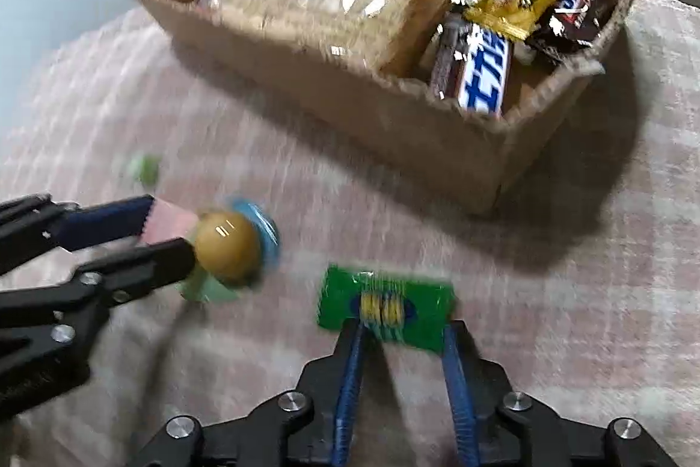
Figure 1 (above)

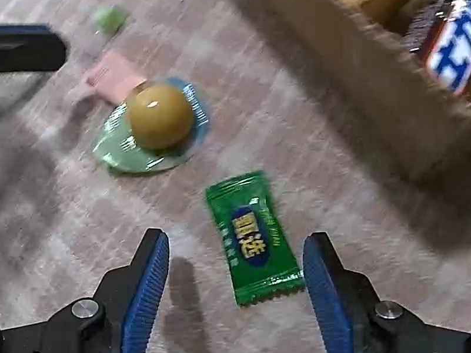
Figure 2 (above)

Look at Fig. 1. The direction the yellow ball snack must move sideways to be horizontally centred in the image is left.
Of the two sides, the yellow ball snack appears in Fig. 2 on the left.
